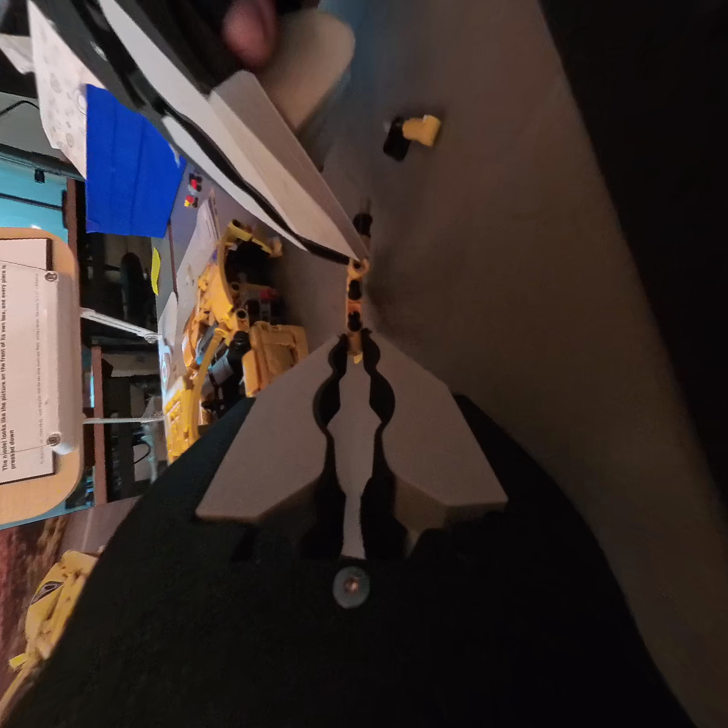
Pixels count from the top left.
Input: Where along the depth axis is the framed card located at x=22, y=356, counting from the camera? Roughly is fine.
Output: Roughly 0.35m from the viewpoint.
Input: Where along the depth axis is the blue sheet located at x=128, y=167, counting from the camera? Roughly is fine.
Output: Roughly 0.40m from the viewpoint.
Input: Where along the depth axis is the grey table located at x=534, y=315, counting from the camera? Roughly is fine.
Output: Roughly 0.10m from the viewpoint.
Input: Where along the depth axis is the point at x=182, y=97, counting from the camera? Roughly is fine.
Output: Roughly 0.10m from the viewpoint.
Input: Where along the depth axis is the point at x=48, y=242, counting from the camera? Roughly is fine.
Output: Roughly 0.39m from the viewpoint.
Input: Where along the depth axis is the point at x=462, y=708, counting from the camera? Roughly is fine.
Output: Roughly 0.04m from the viewpoint.
